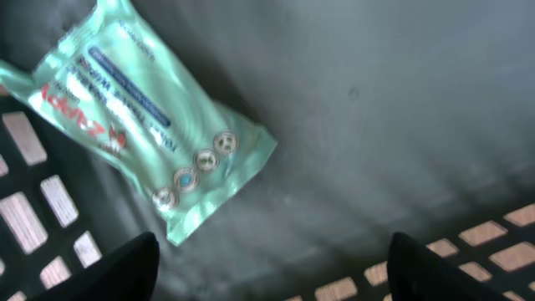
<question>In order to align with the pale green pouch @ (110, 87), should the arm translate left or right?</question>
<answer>Hmm, left.</answer>
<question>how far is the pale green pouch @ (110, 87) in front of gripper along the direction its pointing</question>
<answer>0.059m along the approach axis.</answer>
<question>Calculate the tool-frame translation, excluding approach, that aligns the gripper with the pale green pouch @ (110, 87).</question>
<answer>It's 0.075m left and 0.043m up.</answer>
